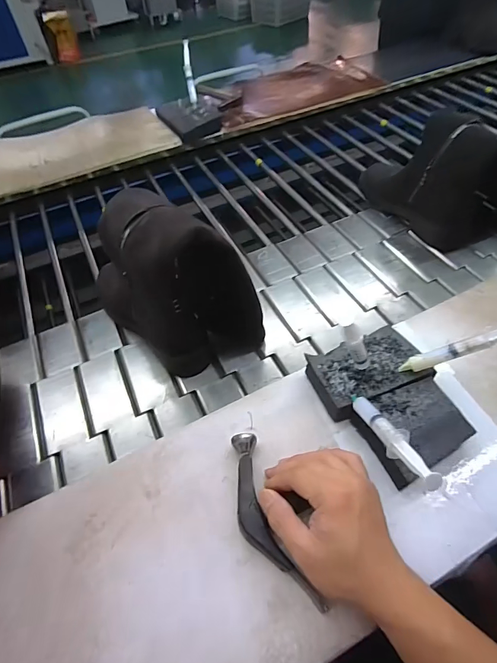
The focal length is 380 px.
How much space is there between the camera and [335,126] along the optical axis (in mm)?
1041

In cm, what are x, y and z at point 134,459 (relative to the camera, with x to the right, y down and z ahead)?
(-13.0, 14.6, 43.4)

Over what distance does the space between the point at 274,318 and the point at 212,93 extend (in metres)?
0.80

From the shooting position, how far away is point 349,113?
1070 mm

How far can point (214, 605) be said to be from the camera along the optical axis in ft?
1.13

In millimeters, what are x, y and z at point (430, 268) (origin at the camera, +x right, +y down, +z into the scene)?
(322, -112, 673)

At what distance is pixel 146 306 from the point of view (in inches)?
19.25

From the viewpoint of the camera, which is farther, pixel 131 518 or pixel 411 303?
pixel 411 303

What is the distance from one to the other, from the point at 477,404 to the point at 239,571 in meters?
0.32

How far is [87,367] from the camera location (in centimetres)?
57.7

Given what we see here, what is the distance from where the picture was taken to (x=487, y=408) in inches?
17.39

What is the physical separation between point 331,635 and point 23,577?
291mm

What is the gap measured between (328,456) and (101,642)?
0.26m

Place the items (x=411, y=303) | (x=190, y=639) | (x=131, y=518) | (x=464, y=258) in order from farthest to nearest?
1. (x=464, y=258)
2. (x=411, y=303)
3. (x=131, y=518)
4. (x=190, y=639)

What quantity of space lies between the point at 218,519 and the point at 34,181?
2.729 feet

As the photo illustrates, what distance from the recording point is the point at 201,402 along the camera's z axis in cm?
53.4

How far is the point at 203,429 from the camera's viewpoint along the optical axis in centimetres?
45.1

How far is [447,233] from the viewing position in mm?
696

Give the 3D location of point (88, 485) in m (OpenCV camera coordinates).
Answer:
(-0.175, 0.169, 0.417)

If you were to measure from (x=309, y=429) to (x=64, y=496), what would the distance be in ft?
0.91

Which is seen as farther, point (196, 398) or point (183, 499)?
point (196, 398)

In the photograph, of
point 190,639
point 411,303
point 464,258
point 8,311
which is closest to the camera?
point 190,639

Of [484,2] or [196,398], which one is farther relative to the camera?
[484,2]
